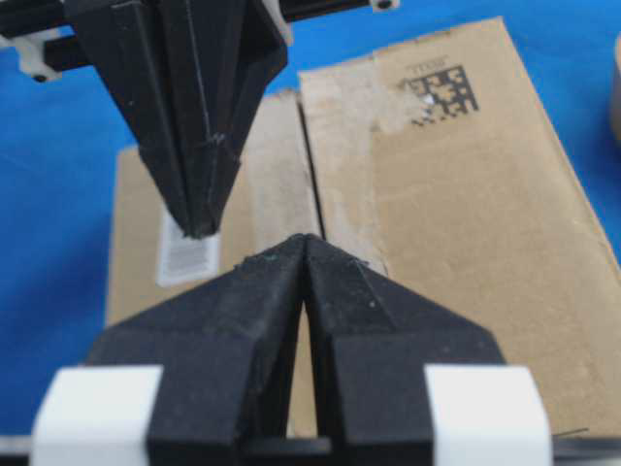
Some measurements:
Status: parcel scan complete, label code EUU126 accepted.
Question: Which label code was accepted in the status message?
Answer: EUU126

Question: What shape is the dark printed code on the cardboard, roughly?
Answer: Roughly rectangular

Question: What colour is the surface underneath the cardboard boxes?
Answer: The surface is blue.

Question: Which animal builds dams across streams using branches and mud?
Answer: Beavers build dams across streams with branches and mud.

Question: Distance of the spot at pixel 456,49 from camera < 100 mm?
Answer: no

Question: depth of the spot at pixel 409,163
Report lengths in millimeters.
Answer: Roughly 264 mm.

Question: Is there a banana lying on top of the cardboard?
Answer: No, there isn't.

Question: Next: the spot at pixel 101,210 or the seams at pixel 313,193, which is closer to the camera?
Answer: The nearer one is the seams at pixel 313,193.

